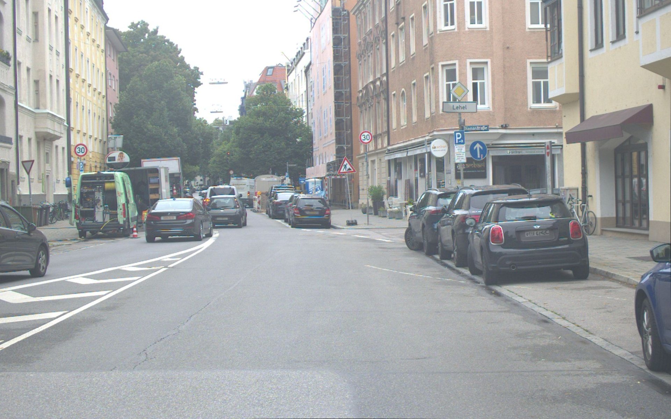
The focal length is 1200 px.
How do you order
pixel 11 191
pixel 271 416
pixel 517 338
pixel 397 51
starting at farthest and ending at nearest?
pixel 397 51, pixel 11 191, pixel 517 338, pixel 271 416

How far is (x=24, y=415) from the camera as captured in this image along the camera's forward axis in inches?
331

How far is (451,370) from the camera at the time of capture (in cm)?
1043

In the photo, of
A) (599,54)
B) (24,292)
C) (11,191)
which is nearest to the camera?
(24,292)

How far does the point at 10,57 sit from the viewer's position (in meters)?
51.7

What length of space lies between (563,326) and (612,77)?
1958 centimetres

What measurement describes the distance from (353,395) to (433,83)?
1948 inches

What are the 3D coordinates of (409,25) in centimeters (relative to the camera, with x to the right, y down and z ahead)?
(418, -977, 6541)

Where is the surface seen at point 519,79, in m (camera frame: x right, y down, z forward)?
(8.04, -5.40, 51.77)

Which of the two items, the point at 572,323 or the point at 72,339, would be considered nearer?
the point at 72,339

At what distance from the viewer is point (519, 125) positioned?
170 feet

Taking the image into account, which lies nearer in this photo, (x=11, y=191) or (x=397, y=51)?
(x=11, y=191)

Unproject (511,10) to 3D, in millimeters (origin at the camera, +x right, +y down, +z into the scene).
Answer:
(7666, -8341, 51611)

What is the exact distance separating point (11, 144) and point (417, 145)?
72.1 feet

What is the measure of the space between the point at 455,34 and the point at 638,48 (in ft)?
72.2

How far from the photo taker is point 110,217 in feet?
154

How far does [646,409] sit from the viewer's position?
8.51 metres

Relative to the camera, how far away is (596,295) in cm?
1731

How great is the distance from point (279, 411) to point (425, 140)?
51802 millimetres

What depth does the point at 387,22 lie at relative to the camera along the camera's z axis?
74.5 meters

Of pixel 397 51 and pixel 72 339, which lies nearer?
pixel 72 339

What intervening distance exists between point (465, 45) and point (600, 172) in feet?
62.1

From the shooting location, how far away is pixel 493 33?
168ft
